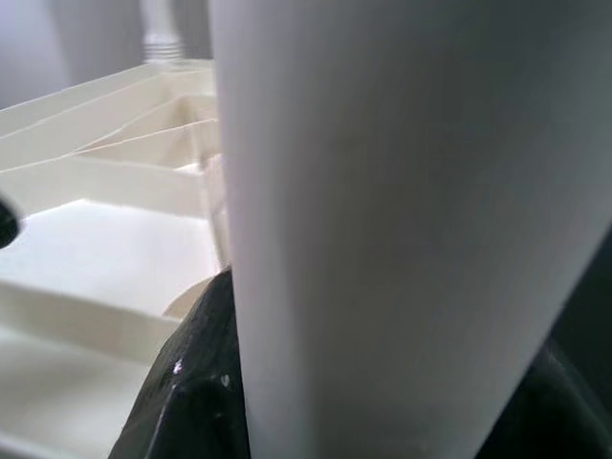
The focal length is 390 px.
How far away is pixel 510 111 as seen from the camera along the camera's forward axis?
0.127 feet

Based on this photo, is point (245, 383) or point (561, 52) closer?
point (561, 52)

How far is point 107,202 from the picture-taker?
267 mm

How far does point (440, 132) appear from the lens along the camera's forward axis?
0.040 meters

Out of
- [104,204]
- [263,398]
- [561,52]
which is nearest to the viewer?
[561,52]

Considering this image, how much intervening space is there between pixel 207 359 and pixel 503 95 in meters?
0.052

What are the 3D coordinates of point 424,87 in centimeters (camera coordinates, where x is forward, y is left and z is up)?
(3.8, -1.2, 1.4)

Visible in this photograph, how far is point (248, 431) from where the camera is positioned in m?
0.061

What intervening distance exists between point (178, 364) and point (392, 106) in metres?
0.048

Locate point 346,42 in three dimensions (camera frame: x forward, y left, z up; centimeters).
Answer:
(3.7, -0.4, 1.8)

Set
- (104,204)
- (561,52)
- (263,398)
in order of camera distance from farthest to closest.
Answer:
(104,204) → (263,398) → (561,52)

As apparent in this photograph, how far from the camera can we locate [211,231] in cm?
24.0

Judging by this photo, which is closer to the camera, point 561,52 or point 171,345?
point 561,52

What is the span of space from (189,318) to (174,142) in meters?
0.295

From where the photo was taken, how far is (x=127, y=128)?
0.348 metres

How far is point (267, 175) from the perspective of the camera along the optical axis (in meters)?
0.047

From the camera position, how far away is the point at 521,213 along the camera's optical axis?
0.146 feet

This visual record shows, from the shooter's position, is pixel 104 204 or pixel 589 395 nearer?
pixel 589 395

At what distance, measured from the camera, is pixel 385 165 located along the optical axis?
0.042 metres

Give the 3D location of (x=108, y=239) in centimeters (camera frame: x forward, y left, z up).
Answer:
(23.2, 12.2, -0.8)

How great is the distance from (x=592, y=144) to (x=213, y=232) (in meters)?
0.217

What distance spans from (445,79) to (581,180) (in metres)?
0.021
